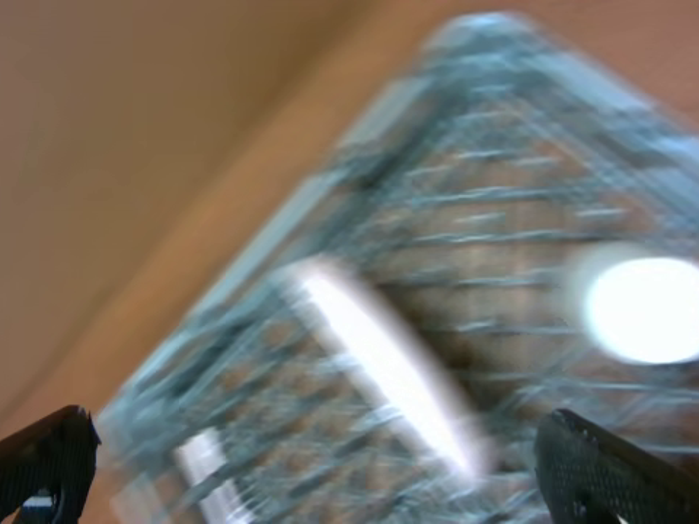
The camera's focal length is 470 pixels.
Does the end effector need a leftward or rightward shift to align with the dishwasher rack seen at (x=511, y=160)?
Right

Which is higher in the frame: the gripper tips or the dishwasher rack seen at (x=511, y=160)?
The dishwasher rack seen at (x=511, y=160)

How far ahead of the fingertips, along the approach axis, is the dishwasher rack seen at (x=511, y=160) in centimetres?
33.4 centimetres

